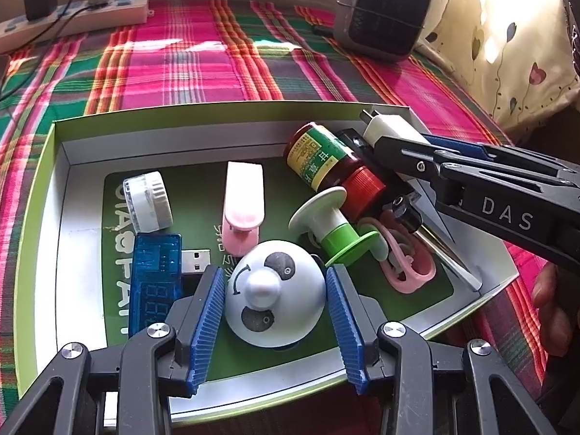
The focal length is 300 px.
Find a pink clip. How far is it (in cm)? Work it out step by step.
Pixel: (244, 205)
Edges: (222, 208), (265, 212)
Apparent size = √((265 − 222)² + (212 − 208)²) = 43 px
Actual size ≈ 1.8 cm
Distance = focal length × actual size ÷ apparent size = 300 × 1.8 ÷ 43 = 12.6 cm
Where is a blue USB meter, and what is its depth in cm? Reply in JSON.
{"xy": [155, 278], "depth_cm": 11.1}
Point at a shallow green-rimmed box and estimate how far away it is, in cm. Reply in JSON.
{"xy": [41, 205], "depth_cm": 10.6}
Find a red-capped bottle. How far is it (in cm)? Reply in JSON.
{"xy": [324, 161], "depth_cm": 15.4}
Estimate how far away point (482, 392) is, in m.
0.046
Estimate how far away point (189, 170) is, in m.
0.167
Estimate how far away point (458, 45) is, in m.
0.473
